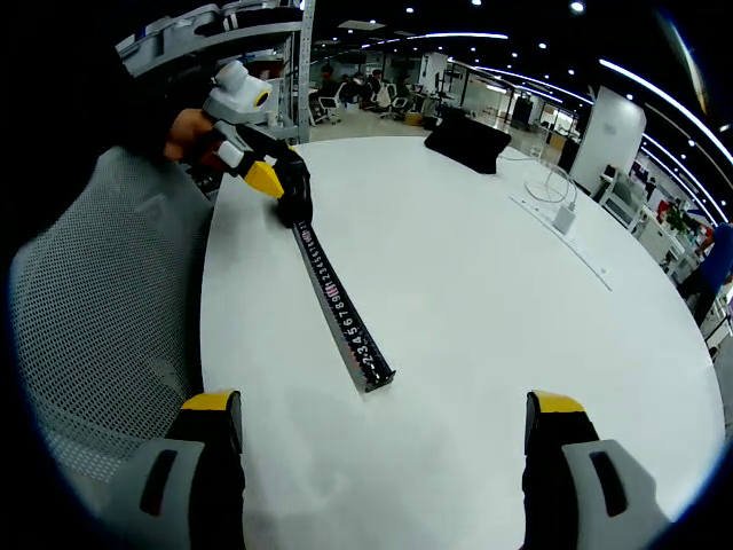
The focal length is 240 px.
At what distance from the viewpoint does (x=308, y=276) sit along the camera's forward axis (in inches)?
10.09

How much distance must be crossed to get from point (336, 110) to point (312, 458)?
4.857 m

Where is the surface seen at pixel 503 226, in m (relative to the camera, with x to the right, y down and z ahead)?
(0.215, -0.093, 0.363)

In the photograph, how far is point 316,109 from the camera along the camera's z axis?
343.0 centimetres

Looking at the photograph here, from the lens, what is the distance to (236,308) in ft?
0.724

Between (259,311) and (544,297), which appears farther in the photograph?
(544,297)

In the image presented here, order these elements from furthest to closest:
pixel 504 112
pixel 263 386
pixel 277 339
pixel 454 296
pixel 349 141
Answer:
pixel 504 112 → pixel 349 141 → pixel 454 296 → pixel 277 339 → pixel 263 386

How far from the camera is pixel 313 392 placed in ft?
0.570

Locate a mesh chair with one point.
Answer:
(103, 344)

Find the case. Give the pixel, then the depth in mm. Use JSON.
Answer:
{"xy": [296, 195], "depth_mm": 285}

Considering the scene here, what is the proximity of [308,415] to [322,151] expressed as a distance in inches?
23.04

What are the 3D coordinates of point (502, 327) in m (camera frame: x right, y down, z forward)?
(0.131, 0.047, 0.226)

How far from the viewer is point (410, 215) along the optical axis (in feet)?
1.153

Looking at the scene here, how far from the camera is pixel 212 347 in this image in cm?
18.8

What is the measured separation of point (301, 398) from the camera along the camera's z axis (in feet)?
0.557

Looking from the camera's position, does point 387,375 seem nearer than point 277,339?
Yes

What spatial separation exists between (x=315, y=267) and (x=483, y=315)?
18.6 centimetres

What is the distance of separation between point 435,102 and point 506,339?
5.237 meters

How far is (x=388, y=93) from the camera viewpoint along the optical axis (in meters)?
3.768
